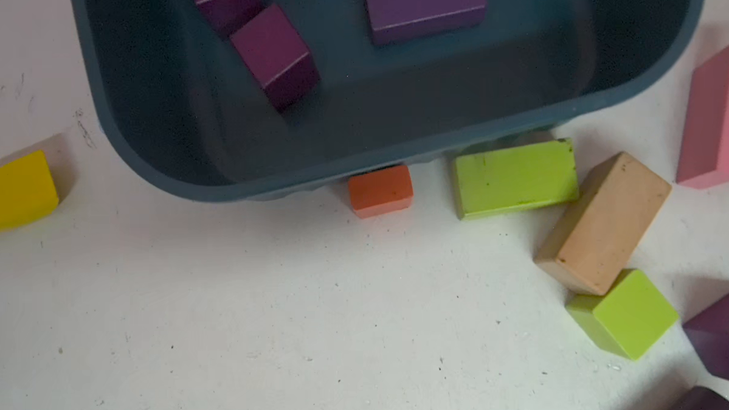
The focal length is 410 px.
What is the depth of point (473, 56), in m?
0.219
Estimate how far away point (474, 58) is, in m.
0.219
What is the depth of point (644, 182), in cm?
18.8
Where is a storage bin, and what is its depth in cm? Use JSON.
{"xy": [127, 92], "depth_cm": 17.1}
